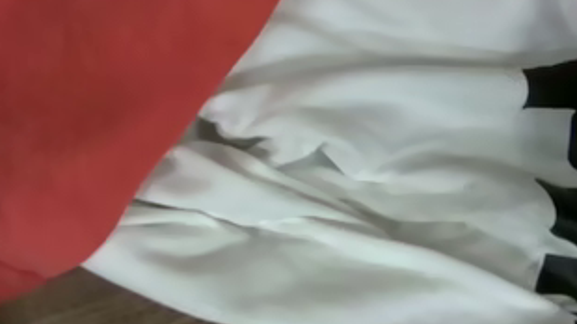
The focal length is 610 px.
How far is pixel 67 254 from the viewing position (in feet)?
0.676

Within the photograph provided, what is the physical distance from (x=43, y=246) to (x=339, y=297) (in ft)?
0.330

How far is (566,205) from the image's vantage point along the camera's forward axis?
0.717 feet

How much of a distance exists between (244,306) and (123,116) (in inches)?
3.03

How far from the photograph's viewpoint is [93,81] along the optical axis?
19.5 centimetres

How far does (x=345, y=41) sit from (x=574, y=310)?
0.131m

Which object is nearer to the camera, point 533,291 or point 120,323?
point 533,291

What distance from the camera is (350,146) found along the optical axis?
0.211 metres

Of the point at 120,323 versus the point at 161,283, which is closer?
the point at 161,283

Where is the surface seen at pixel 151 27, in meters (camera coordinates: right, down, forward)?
(-0.043, -0.043, 0.195)

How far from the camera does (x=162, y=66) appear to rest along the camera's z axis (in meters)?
0.198

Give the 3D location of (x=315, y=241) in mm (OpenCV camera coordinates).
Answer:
(10, 28, 218)

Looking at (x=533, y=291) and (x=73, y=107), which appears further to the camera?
(x=533, y=291)

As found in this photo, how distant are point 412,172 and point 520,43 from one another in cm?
5.9

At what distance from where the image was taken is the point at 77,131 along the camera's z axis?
0.643ft

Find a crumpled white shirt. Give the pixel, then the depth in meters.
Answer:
[456,142], 0.218 meters

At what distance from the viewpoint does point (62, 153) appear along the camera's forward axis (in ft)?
0.643

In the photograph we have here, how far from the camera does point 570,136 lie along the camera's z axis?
218 mm
